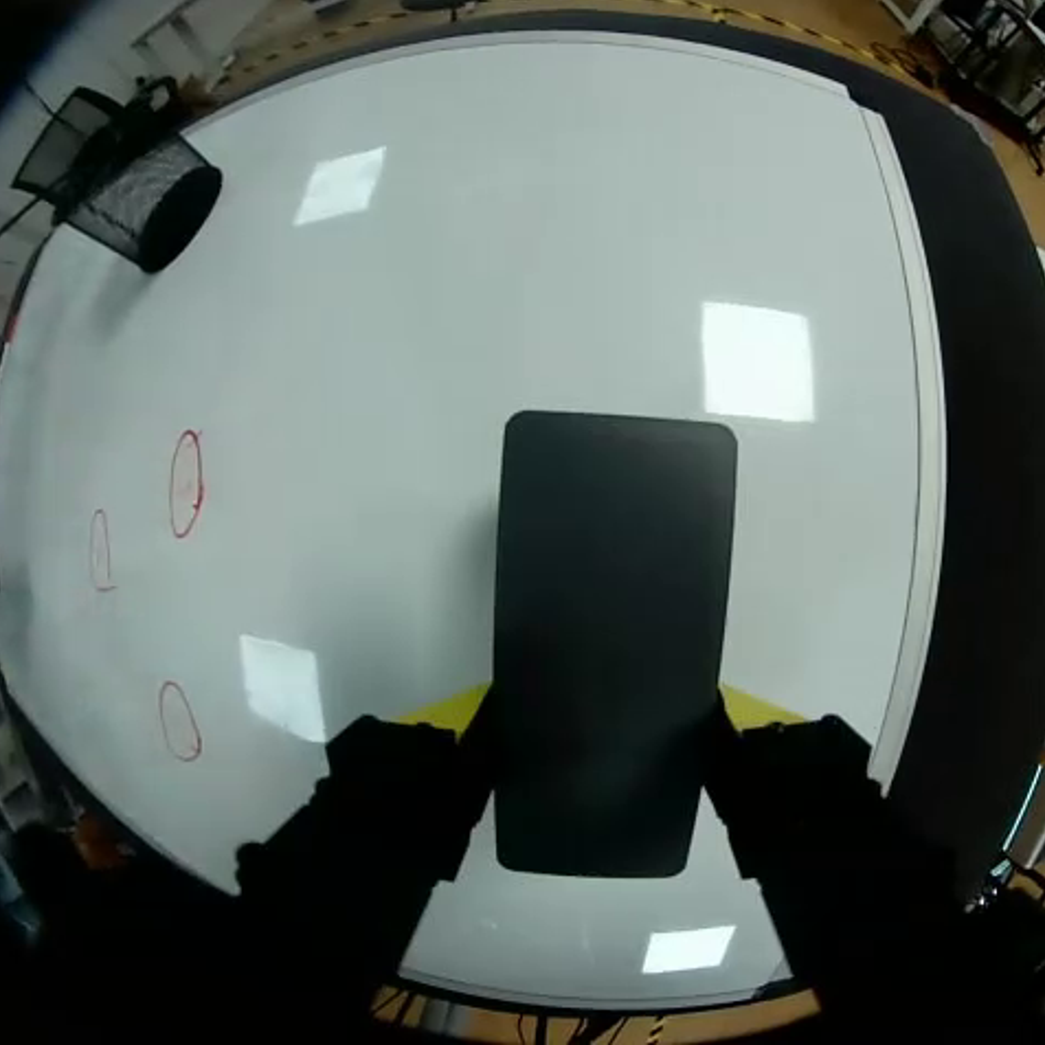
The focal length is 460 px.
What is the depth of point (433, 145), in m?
0.159
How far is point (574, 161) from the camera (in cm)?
15.9
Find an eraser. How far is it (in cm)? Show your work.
Position in the image: (613, 637)
Opposite edges: (495, 639), (721, 654)
Size in pixels = √((721 − 495)² + (654 − 639)²) = 226 px
Real size ≈ 4.6 cm
Depth = focal length × real size / size in pixels = 460 × 4.6 / 226 = 9.4 cm
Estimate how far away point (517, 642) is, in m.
0.089
